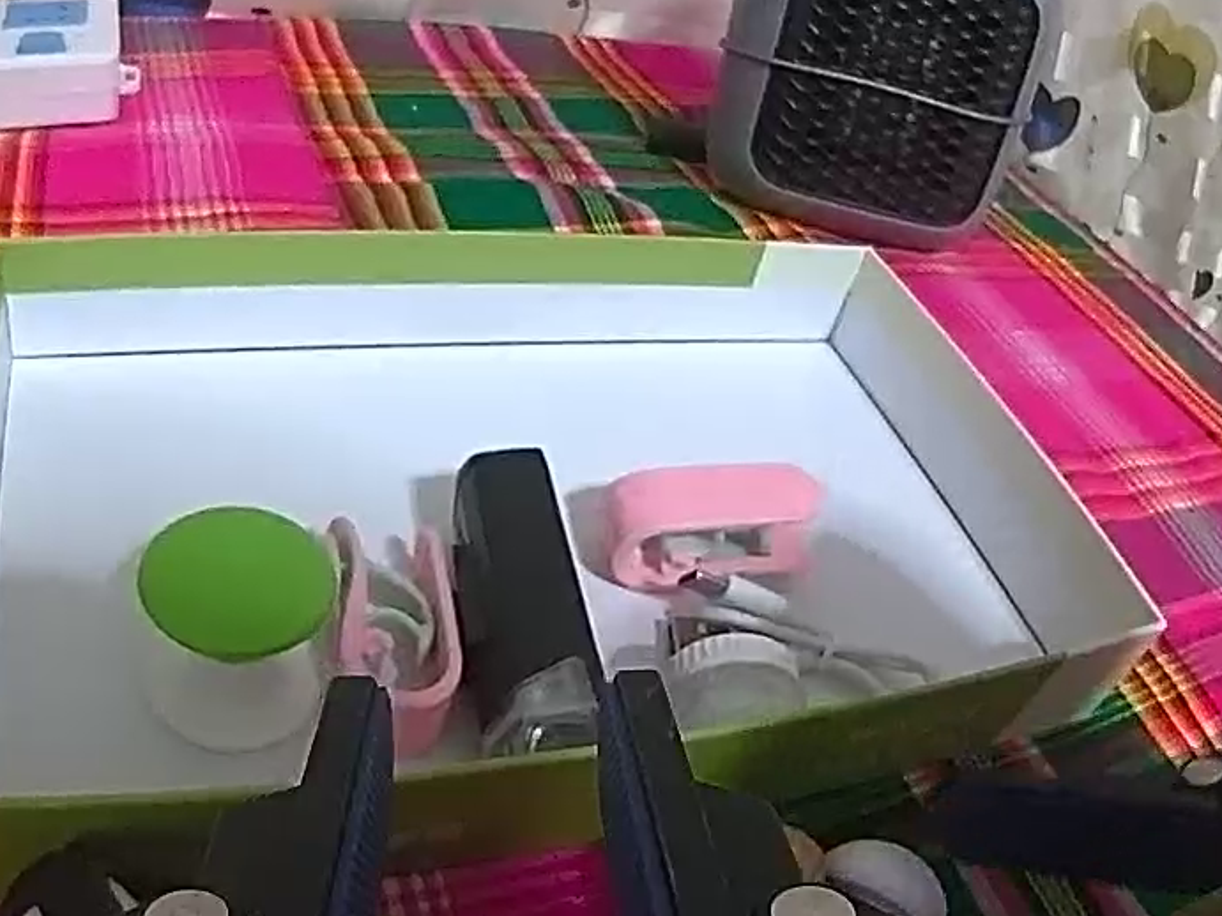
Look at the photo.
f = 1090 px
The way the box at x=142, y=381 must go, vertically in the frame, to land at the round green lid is down.
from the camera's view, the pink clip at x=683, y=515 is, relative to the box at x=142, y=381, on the right.
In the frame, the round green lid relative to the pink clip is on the left.
